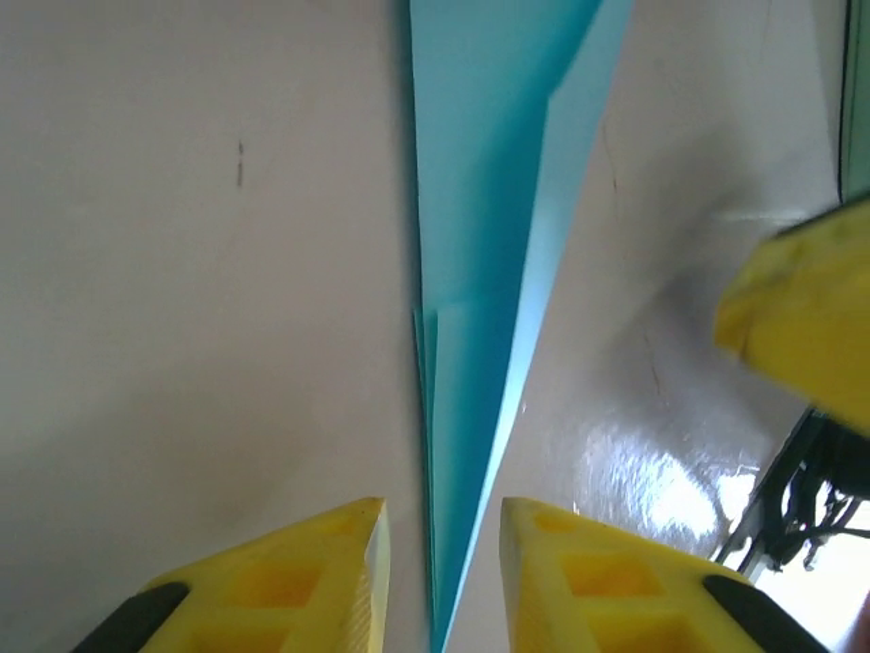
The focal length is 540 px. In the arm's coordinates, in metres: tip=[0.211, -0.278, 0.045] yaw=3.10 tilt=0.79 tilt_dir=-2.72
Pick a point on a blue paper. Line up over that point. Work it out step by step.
Blue paper: pixel (511, 75)
Where the gripper would land: (353, 475)
Gap right in the picture ≈ 0.044 m
Gap up in the picture ≈ 0.090 m
Picture right, in the arm's axes = (cos(yaw), sin(yaw)) = (cos(3.10), sin(3.10)) = (-0.999, 0.042)
Picture up, in the arm's axes = (-sin(yaw), cos(yaw)) = (-0.042, -0.999)
Move = gap right · picture right + gap up · picture up = 0.044 · (-0.999, 0.042) + 0.090 · (-0.042, -0.999) = (-0.048, -0.088) m
Target = tip + move = (0.211, -0.278) + (-0.048, -0.088) = (0.163, -0.366) m
Length of the move = √((-0.048)² + (-0.088)²) = 0.100 m
Lined up to begin with (within 0.02 m)? 0.100 ≥ 0.02, so no
